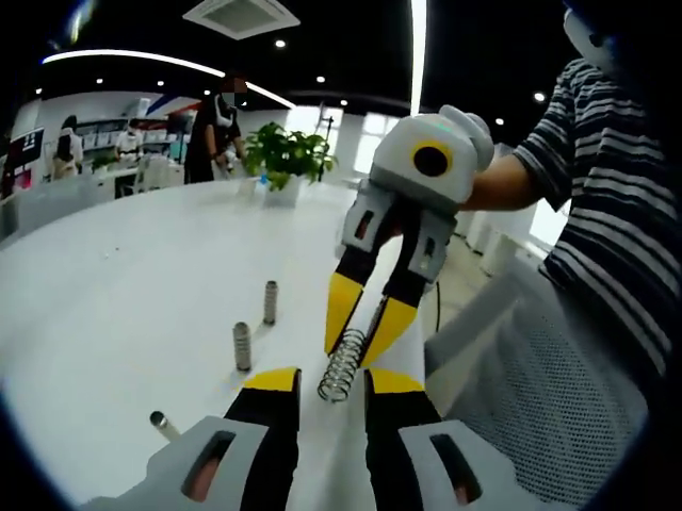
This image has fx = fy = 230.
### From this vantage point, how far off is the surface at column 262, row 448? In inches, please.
roughly 1.8 in

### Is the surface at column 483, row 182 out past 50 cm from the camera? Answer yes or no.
no

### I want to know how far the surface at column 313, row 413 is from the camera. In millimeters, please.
roughly 164 mm

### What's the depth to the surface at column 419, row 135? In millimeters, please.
roughly 121 mm

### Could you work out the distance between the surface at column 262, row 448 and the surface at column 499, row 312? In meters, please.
roughly 0.277 m

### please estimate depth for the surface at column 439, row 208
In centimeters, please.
roughly 16.3 cm

